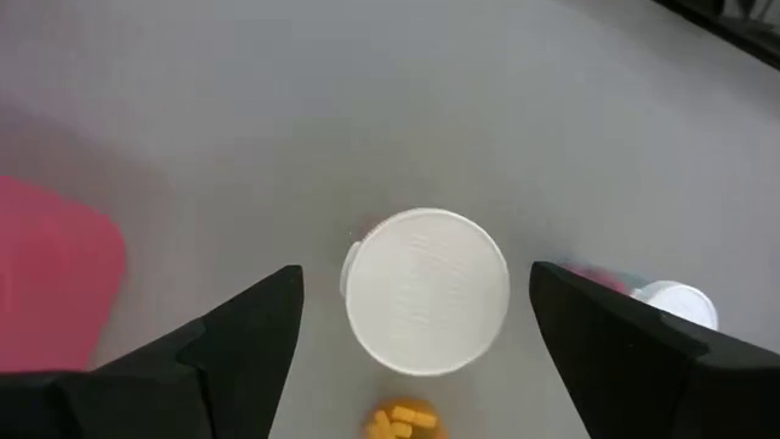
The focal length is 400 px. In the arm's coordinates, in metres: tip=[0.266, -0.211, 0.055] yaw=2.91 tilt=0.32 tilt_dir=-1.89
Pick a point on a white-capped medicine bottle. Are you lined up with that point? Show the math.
White-capped medicine bottle: pixel (425, 289)
Going straight down, the gripper lands at: (425, 282)
Error right in the image ≈ -0.001 m
Error up in the image ≈ -0.002 m
Image right, in the arm's axes = (cos(yaw), sin(yaw)) = (cos(2.91), sin(2.91)) = (-0.973, 0.230)
Image up, in the arm's axes = (-sin(yaw), cos(yaw)) = (-0.230, -0.973)
Move = error right × image right + error up × image up = -0.001 × (-0.973, 0.230) + (-0.002) × (-0.230, -0.973) = (0.001, 0.002) m
Target = tip + move = (0.266, -0.211) + (0.001, 0.002) = (0.267, -0.209) m
Length of the move = √(0.001² + 0.002²) = 0.002 m
Lined up (within 0.02 m)? 0.002 < 0.02, so yes
